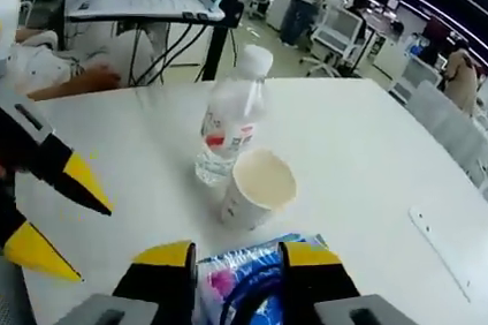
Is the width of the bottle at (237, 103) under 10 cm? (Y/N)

Y

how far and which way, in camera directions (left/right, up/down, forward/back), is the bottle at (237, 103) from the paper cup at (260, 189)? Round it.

2 cm to the left, 8 cm up and 0 cm forward

